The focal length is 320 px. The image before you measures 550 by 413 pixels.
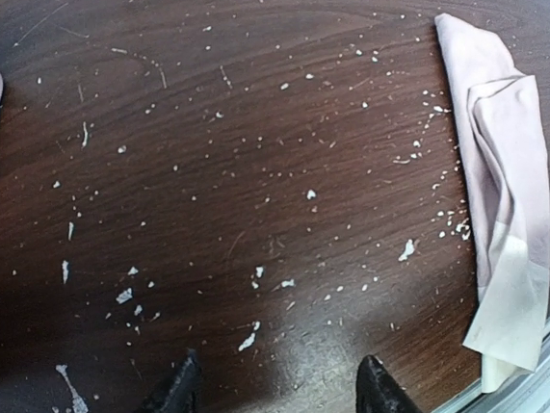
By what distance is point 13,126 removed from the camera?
0.160 meters

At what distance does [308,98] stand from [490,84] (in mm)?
163

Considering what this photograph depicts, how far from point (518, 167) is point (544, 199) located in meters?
0.037

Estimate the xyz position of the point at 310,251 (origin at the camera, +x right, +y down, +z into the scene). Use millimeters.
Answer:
(19, 24, 170)

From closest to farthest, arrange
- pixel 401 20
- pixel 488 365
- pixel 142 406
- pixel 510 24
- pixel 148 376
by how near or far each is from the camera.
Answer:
1. pixel 142 406
2. pixel 148 376
3. pixel 488 365
4. pixel 401 20
5. pixel 510 24

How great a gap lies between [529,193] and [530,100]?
8.8 cm

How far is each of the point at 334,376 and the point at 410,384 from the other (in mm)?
50

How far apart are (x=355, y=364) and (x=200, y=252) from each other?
0.104 meters

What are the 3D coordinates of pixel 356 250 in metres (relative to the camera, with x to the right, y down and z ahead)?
(0.045, 0.024, 0.174)

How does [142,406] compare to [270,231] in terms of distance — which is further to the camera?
[270,231]

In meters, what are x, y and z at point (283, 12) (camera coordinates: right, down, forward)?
(0.006, -0.141, 0.206)

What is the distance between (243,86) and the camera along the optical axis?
0.613 feet

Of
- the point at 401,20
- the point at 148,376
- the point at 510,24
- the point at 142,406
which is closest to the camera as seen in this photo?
the point at 142,406

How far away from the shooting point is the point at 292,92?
0.191 meters

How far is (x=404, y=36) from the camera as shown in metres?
0.219

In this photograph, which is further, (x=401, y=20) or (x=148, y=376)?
(x=401, y=20)

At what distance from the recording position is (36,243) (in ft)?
0.486

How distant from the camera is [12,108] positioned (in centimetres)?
16.2

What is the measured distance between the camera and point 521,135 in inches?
7.96

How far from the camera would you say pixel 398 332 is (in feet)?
0.548

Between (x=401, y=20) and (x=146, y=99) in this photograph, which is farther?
(x=401, y=20)

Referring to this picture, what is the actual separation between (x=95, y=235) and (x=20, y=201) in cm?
5.8

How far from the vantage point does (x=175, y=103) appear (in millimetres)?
178
